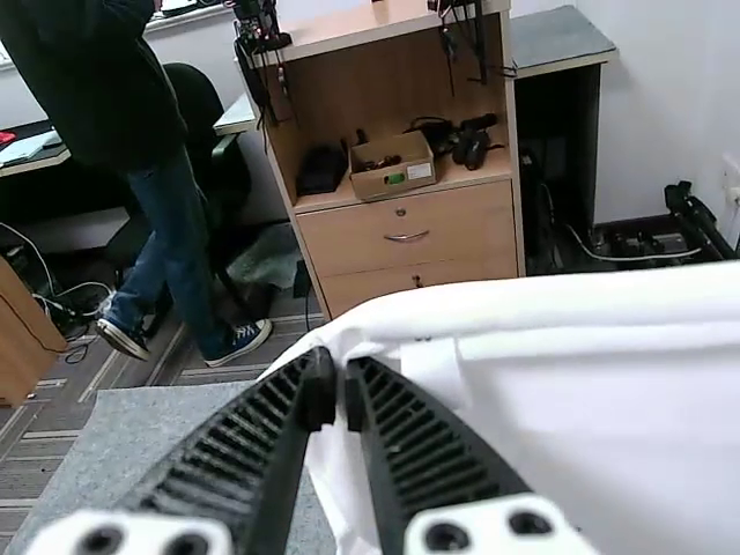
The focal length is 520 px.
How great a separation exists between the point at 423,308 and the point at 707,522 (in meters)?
0.10

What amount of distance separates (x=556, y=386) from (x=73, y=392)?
6.835 feet

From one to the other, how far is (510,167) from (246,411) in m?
1.22

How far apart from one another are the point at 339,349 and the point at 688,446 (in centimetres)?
10.4

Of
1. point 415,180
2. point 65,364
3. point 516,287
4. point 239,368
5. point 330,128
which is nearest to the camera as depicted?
point 516,287

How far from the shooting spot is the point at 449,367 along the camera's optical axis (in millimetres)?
146

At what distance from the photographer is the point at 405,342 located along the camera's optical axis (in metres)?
0.15

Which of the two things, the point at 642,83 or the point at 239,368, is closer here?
the point at 642,83

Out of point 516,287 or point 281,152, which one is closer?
point 516,287

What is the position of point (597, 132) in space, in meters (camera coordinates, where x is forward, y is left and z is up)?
(1.515, -0.693, 0.402)

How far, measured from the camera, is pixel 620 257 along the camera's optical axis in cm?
168.6

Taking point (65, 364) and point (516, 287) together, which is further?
point (65, 364)

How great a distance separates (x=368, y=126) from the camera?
4.833ft

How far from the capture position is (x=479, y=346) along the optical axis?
0.15 metres

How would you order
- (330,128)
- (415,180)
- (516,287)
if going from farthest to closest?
(330,128), (415,180), (516,287)

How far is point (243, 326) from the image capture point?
1.85 meters

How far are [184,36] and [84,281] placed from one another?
122.8 centimetres

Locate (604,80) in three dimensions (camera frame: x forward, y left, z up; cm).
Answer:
(143.5, -67.5, 52.2)

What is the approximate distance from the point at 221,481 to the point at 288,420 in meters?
0.02

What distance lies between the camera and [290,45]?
116.4 centimetres

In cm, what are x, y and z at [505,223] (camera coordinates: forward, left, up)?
(128.0, -36.6, 11.9)

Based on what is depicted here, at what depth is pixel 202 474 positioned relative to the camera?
0.09 meters

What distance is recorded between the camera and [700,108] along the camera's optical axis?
1.44 metres
